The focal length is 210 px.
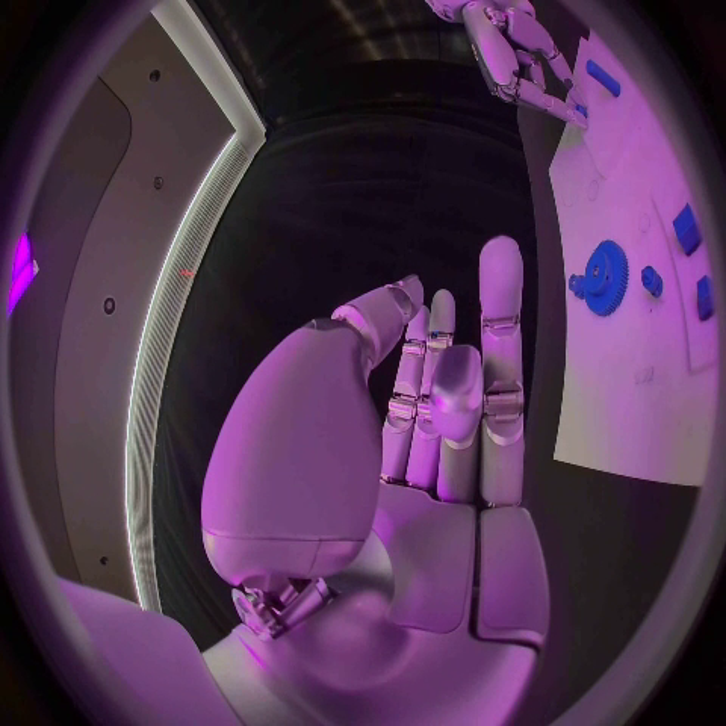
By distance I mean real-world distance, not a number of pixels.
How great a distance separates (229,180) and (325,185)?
1168 mm

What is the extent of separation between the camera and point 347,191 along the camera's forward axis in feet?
2.50

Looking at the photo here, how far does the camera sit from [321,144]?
2.998 feet

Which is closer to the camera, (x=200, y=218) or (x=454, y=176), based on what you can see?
(x=454, y=176)

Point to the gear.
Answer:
[602, 277]

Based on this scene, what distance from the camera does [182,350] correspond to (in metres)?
1.03

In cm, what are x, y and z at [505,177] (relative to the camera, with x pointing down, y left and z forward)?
(-56.0, -52.1, 54.4)

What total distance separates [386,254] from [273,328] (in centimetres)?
48.4

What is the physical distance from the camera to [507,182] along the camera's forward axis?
1.772 ft

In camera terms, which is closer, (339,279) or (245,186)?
(339,279)

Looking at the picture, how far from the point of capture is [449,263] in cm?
56.8

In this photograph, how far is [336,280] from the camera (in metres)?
0.70

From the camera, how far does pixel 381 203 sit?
0.69 m

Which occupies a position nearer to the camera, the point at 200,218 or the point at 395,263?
the point at 395,263

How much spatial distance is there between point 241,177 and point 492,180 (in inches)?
71.89

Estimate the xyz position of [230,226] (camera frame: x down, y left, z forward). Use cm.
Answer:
(-75.0, 91.3, 109.9)

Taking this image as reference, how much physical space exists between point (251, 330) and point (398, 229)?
0.67m

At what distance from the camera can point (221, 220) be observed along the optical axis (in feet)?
3.92
